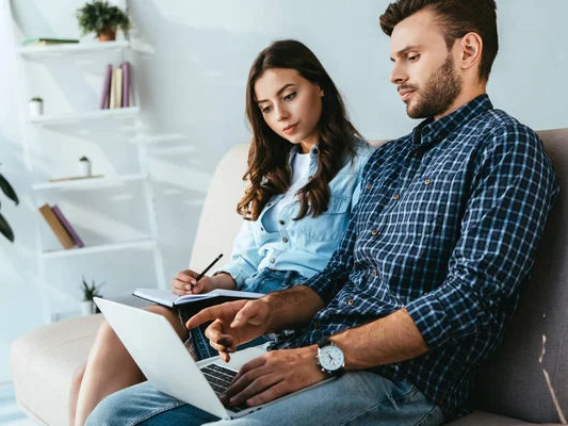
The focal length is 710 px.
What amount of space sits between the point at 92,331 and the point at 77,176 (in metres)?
1.37

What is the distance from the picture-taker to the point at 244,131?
3.49m

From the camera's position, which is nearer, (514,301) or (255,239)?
(514,301)

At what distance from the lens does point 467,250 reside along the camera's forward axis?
1.17m

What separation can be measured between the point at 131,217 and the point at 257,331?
2164 millimetres

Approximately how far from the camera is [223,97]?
3462 millimetres

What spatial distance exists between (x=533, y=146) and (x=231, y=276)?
0.95 meters

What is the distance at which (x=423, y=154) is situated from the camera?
1.43m

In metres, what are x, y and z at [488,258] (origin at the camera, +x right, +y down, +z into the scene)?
(0.33, 0.07, 1.14)

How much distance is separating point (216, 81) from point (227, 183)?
3.83 ft

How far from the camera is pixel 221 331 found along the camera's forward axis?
1.32 metres

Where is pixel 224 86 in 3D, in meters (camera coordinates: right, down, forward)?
(-0.29, -0.62, 3.46)

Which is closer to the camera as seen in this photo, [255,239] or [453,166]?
[453,166]

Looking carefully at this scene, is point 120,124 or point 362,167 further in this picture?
point 120,124

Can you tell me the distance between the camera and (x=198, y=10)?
3417 mm

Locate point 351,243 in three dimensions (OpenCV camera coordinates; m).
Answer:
(0.15, 0.07, 1.56)

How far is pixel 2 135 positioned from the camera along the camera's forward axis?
10.9 feet

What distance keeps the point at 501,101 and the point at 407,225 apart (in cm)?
221

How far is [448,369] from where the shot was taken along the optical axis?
3.97ft

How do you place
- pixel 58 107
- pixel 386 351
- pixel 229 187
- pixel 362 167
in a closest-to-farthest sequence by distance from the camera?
1. pixel 386 351
2. pixel 362 167
3. pixel 229 187
4. pixel 58 107

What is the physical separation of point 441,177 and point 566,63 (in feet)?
7.44

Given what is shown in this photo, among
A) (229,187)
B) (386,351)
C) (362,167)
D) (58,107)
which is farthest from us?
(58,107)

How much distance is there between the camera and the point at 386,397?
1166mm
